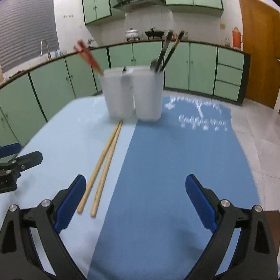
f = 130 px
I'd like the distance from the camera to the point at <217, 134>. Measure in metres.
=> approx. 0.270 m
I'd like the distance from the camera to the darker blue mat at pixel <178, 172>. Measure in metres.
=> approx. 0.206 m
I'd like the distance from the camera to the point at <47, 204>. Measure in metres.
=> approx. 0.059 m
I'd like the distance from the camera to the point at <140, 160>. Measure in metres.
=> approx. 0.233 m
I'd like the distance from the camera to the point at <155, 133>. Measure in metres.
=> approx. 0.289 m
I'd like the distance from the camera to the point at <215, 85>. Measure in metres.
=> approx. 1.473 m
